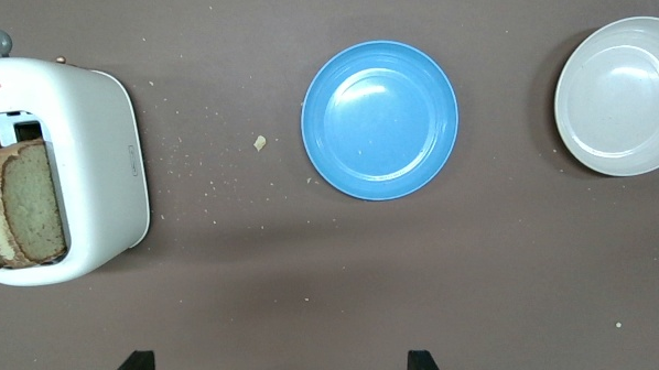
[request] Relative to the toaster, does the gripper go away from or toward it when sliding slightly right in the camera's view?
[reply] away from
[request] Suppose a check flags an error unless the toaster sits right of the gripper from the camera's view. Would the check pass?
[reply] no
